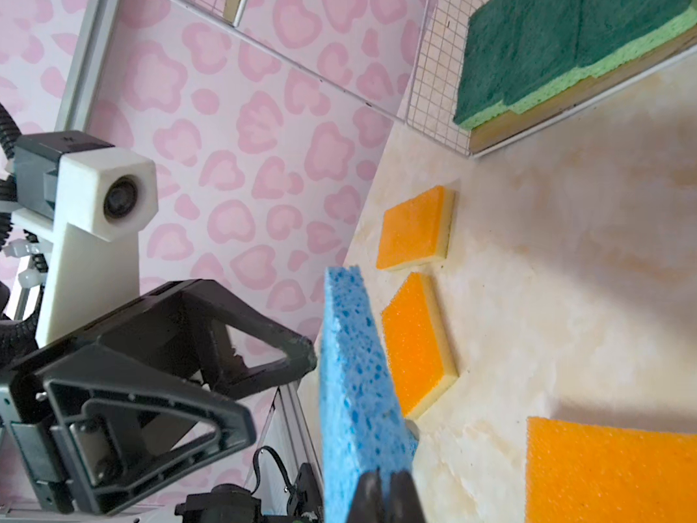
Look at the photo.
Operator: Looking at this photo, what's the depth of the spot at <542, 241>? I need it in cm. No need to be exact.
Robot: 31 cm
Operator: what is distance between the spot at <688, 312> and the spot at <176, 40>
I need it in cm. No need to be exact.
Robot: 65 cm
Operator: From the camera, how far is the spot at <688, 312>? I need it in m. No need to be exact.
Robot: 0.21 m
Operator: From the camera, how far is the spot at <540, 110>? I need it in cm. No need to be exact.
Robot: 33 cm
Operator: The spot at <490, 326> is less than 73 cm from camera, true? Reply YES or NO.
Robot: YES
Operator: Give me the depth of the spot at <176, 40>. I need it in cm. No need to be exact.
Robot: 61 cm
